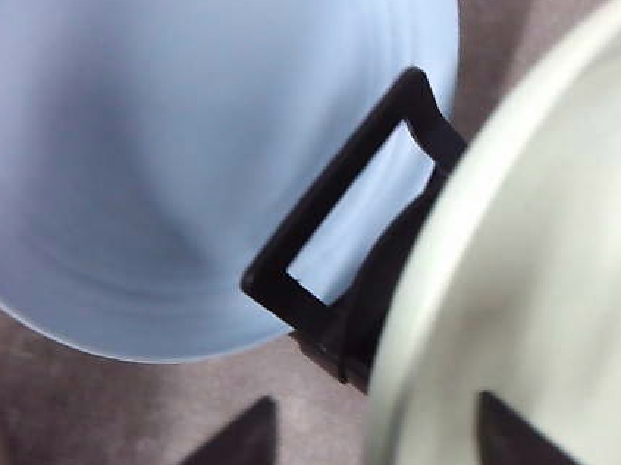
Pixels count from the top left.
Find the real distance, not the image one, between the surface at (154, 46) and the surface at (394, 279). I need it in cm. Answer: approximately 12.9 cm
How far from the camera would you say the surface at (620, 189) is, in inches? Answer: approximately 6.2 in
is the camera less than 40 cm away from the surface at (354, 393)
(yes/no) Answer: yes
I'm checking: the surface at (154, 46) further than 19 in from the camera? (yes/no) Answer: no
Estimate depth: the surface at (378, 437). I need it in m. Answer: approximately 0.105 m
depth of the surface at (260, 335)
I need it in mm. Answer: approximately 272 mm
